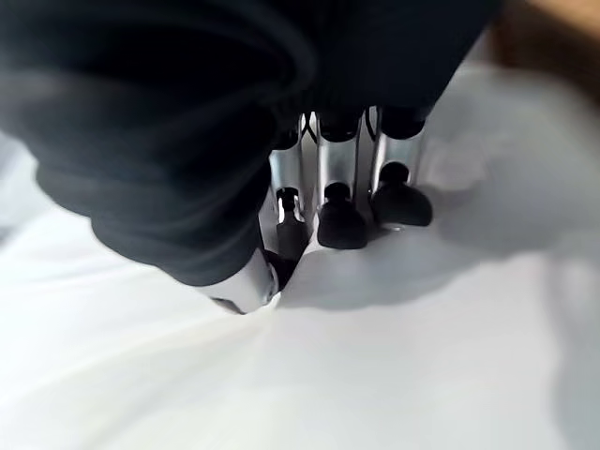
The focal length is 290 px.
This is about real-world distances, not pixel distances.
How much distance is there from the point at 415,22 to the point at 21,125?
0.273ft

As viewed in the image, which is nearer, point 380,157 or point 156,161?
point 156,161

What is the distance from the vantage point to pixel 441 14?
6.7 cm

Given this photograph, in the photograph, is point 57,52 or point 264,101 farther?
point 264,101

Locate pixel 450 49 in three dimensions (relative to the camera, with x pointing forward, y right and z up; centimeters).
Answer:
(7.8, 4.3, 5.0)

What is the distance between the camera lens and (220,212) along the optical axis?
75 mm

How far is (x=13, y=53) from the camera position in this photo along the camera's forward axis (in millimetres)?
42

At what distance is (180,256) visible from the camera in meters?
0.081

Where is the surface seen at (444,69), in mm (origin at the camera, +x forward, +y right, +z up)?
(85, 46, 49)

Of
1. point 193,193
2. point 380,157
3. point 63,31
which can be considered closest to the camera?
point 63,31

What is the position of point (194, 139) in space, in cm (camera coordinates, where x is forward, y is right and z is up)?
(5.8, -1.8, 2.0)

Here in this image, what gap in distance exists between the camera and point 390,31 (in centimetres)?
7.0

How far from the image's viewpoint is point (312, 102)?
9.4cm

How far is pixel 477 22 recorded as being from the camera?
7.1 cm

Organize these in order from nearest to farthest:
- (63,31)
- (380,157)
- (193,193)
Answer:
(63,31)
(193,193)
(380,157)

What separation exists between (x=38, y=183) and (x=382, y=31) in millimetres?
84

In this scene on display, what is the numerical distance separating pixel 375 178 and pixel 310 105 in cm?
5.8

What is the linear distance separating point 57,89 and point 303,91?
0.051m

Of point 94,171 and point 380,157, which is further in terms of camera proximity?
point 380,157

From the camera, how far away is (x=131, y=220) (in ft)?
0.225

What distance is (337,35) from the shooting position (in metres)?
0.069

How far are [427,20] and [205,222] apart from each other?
7.1 cm
